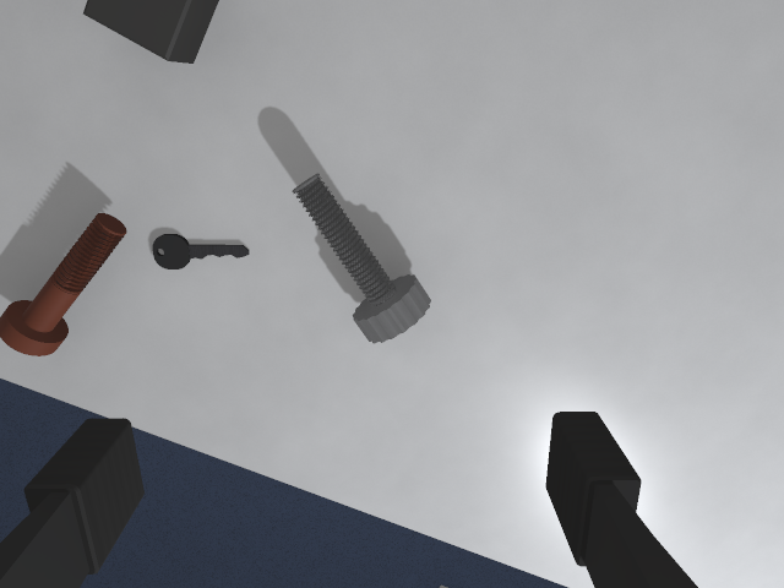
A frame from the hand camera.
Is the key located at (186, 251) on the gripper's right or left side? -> left
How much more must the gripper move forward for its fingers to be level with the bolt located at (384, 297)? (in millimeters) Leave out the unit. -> 158
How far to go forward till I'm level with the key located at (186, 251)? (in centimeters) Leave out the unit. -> 18.0
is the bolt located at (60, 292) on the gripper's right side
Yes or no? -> No
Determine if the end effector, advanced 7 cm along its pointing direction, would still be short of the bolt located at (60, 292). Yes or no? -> Yes
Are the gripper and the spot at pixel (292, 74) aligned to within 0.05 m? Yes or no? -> No
